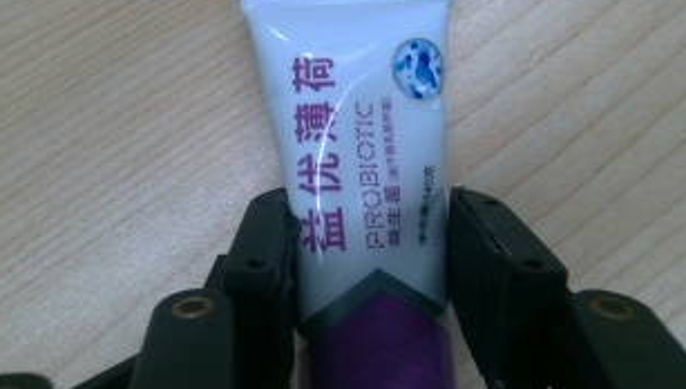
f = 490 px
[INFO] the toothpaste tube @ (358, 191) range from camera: 0.09 m
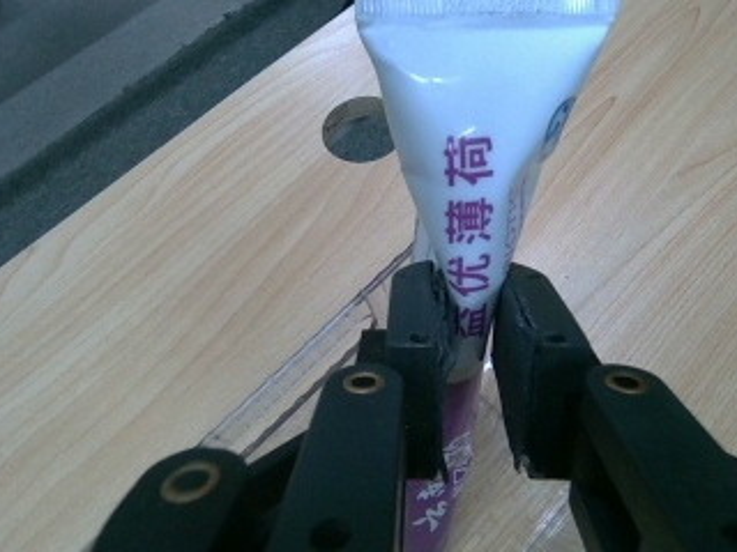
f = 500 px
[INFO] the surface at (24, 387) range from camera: 0.26 m
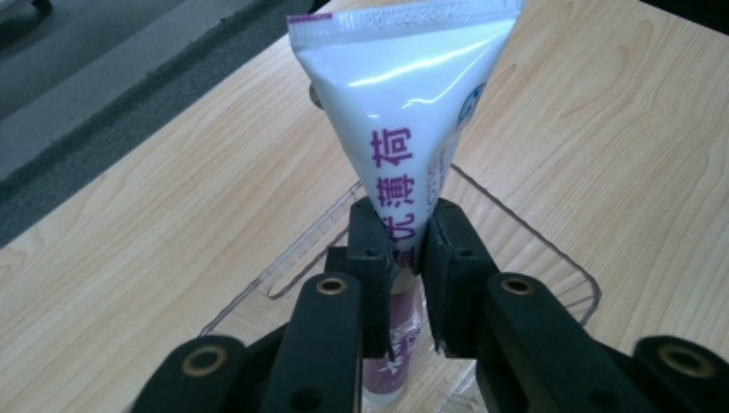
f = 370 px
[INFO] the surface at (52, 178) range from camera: 1.01 m
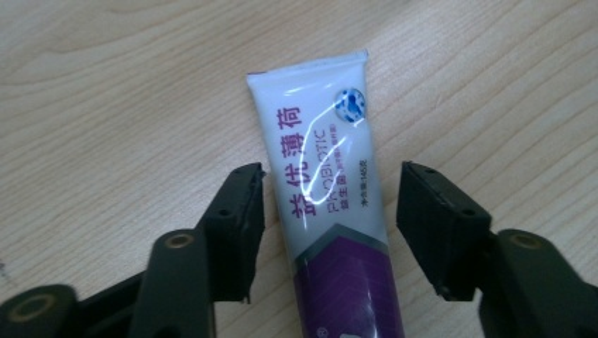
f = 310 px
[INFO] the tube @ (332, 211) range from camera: 0.10 m
